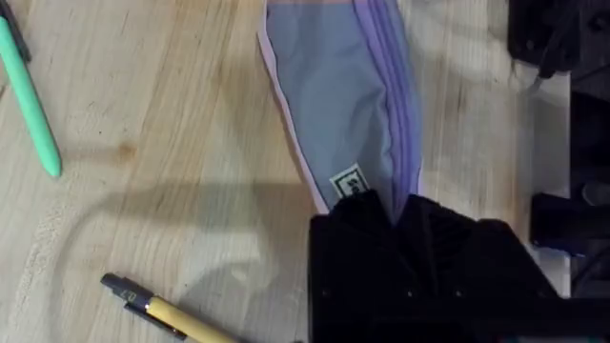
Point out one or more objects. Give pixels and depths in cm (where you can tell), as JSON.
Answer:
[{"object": "small outlined label", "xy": [348, 183]}, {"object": "yellow pen", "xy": [168, 314], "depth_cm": 21.9}]

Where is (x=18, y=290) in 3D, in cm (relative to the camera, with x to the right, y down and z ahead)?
(-17.4, 7.0, 21.2)

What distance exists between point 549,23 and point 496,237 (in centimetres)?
27.5

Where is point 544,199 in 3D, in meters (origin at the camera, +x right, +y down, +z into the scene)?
(0.205, 0.021, 0.293)

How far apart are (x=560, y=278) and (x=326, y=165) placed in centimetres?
23.7

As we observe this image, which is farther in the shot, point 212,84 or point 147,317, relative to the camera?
point 212,84

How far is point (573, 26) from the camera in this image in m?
0.321

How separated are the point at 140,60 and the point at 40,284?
16.2 cm

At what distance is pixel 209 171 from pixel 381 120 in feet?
0.423

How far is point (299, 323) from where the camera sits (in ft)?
0.794

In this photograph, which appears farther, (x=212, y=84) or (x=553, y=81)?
(x=553, y=81)

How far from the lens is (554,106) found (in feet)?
1.050

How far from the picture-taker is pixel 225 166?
25.0 cm

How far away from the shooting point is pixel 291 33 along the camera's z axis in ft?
0.677

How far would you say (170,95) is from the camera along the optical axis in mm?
251

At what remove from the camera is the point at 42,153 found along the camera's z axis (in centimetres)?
22.1

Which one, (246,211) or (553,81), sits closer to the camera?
(246,211)

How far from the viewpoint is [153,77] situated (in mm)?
251
